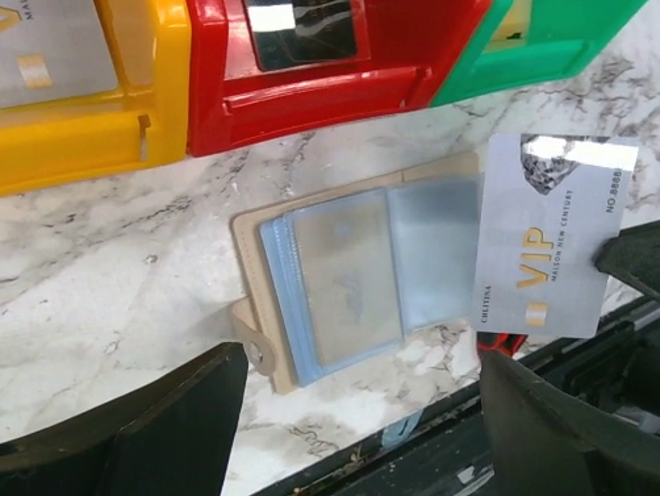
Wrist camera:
Query: Test item: indicate whether the silver credit card at (29, 37) is located left or right of the gripper.
Result: left
Query: The yellow bin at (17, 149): nearer than 0.061 metres to the end effector's fingertips?
Result: Nope
Query: how far forward along the tool axis is the silver credit card at (29, 37) relative to the finger tips
(in meters) Round it. Just the number.
Result: 0.10
